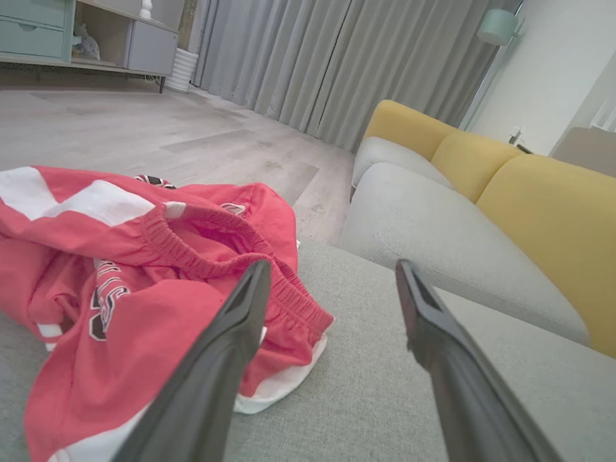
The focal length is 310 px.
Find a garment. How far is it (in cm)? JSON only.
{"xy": [110, 257], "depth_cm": 18.3}
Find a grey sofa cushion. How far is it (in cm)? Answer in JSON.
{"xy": [412, 220], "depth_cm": 79.0}
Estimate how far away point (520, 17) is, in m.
2.925
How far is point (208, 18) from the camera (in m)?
3.233
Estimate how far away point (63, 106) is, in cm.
153.6
